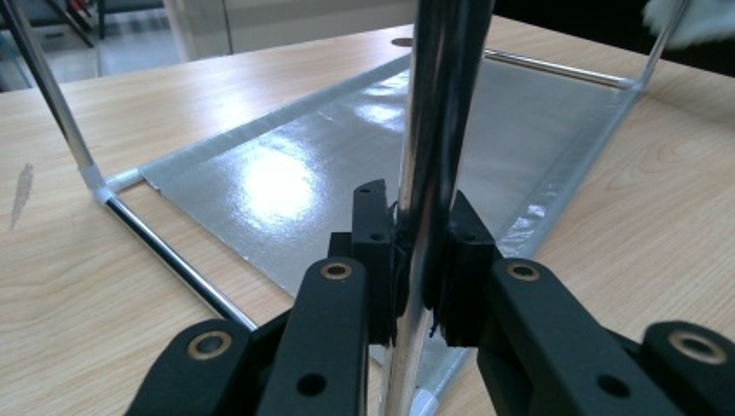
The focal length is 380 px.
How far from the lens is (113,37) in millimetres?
2975

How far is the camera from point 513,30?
2.069 ft

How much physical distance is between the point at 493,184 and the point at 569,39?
458 millimetres

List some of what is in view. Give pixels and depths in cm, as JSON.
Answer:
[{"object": "shiny upright pole", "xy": [434, 130], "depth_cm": 6.8}]

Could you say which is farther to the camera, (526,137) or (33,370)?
(526,137)

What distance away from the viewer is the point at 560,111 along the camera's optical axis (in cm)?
38.4

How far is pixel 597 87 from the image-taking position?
1.428 ft

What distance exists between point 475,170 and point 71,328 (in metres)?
0.278

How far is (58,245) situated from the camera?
236 millimetres

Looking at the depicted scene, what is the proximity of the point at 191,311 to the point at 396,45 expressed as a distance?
1.607ft

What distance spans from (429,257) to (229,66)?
1.620 ft

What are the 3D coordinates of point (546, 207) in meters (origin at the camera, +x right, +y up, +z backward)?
(0.127, 0.001, -0.265)

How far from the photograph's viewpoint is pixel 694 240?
23.9 cm

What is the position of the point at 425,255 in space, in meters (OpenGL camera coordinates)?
(0.012, -0.010, -0.081)

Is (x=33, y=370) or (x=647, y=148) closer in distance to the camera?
(x=33, y=370)

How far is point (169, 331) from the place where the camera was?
189 millimetres

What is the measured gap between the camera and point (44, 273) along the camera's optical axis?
219 millimetres
